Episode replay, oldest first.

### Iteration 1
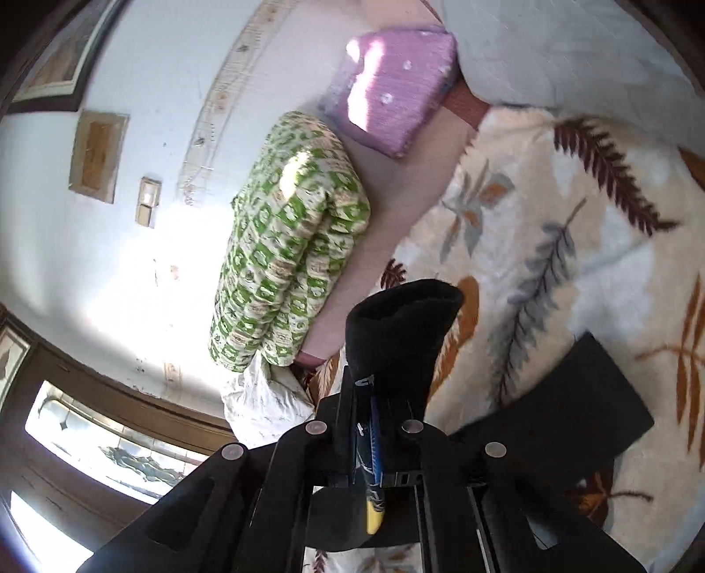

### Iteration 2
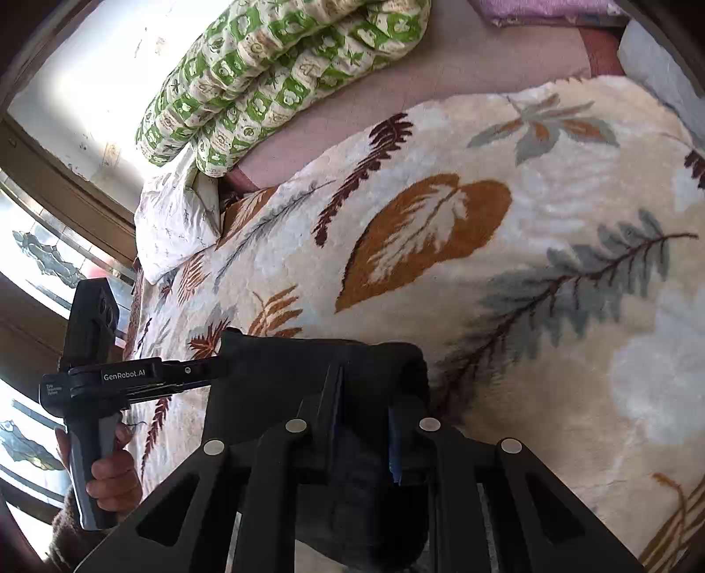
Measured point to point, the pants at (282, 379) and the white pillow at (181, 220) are 48.0 centimetres apart.
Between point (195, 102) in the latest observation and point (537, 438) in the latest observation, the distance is 46.5 centimetres.
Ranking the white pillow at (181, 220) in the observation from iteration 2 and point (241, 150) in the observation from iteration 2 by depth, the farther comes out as the white pillow at (181, 220) in the observation from iteration 2.
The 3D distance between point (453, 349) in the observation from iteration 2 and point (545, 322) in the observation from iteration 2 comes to 6.0 centimetres.
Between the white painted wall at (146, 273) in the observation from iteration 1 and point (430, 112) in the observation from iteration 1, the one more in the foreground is point (430, 112) in the observation from iteration 1.
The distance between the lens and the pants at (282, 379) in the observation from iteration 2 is 16.6 centimetres.
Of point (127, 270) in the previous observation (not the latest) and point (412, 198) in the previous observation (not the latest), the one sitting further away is point (127, 270) in the previous observation (not the latest).
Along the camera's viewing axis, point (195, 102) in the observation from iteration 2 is 22.9 centimetres out.
